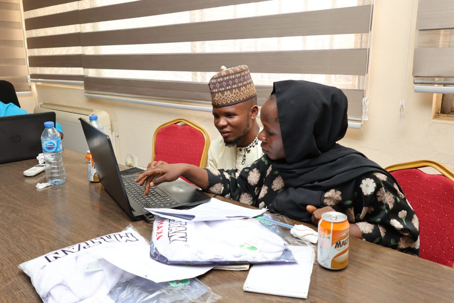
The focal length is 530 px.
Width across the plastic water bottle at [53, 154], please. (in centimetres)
About 6.3 cm

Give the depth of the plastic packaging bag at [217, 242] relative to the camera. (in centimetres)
About 116.0 cm

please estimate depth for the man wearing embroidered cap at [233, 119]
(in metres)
About 1.896 m

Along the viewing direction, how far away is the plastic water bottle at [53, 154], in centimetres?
About 177.0 cm

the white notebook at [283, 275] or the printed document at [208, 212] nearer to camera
The white notebook

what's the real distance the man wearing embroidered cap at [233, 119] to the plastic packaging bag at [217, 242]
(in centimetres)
About 80.0 cm

